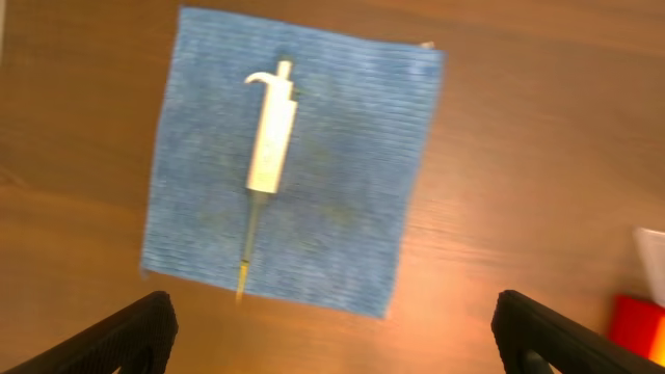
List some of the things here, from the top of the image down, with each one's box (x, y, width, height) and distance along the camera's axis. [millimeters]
1. blue cloth: [141, 7, 303, 310], 378 mm
2. white plastic object: [245, 60, 52, 133], 350 mm
3. red and yellow object: [609, 295, 56, 71], 346 mm

